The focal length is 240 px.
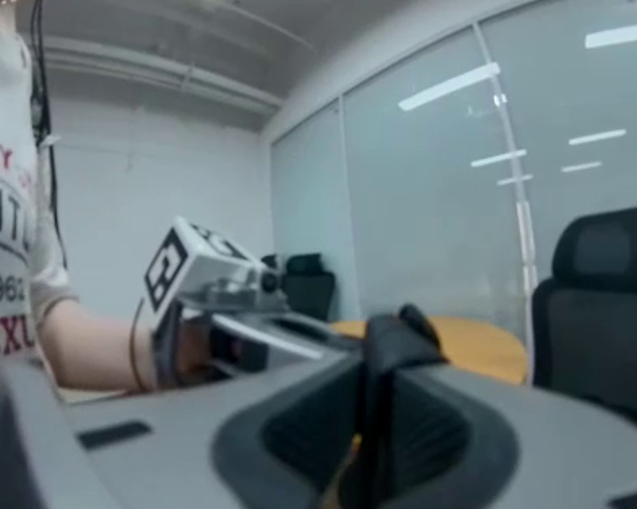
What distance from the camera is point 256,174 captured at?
261.5 centimetres

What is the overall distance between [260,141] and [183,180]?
3.130 ft

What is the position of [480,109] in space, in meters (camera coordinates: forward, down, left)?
(0.919, -0.729, -0.781)

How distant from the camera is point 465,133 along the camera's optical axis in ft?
3.262

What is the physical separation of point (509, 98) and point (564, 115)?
0.280m

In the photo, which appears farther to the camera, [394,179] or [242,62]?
[242,62]

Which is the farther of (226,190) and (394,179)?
(226,190)

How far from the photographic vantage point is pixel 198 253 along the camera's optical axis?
168 mm

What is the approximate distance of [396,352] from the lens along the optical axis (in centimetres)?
9.6

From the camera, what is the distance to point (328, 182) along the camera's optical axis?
1.801 metres

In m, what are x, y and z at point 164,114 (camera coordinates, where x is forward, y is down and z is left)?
(2.115, -1.344, 1.598)

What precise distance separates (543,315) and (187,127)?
2.993 metres

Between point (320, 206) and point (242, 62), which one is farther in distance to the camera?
point (242, 62)

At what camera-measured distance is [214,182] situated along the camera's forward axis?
7.778 feet

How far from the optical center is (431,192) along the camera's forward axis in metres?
1.175

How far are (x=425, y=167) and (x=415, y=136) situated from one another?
0.201 meters

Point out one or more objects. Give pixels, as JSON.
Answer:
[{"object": "black strap", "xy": [381, 349]}]

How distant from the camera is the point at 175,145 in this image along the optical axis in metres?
2.180
